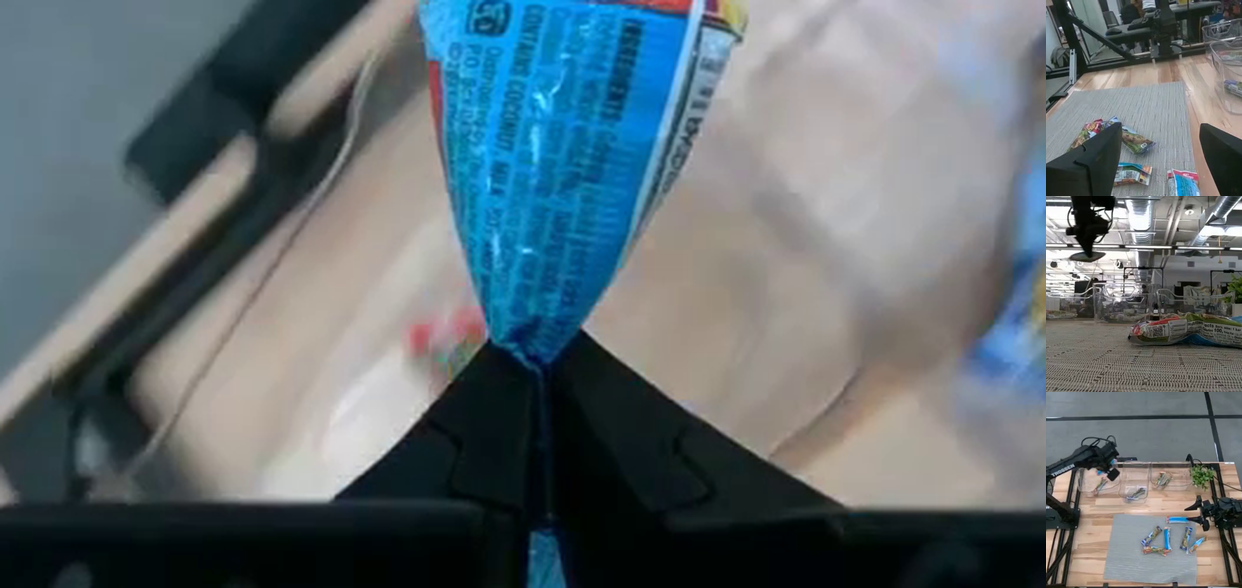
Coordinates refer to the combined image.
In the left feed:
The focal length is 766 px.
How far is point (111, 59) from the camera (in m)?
1.315
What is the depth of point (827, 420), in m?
0.298
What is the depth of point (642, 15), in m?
0.083
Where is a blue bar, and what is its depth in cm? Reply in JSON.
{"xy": [566, 104], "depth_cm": 8.5}
